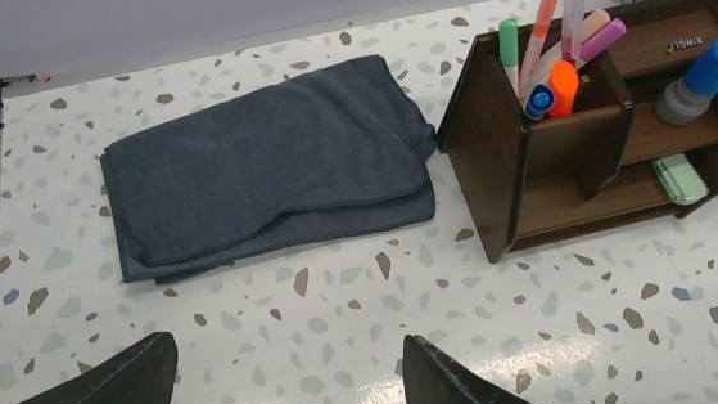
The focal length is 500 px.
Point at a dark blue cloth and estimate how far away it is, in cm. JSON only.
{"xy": [316, 157], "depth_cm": 47.4}
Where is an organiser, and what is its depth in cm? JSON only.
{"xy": [554, 179], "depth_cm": 41.6}
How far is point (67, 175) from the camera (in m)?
0.497
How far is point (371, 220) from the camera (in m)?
0.453
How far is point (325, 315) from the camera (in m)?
0.429
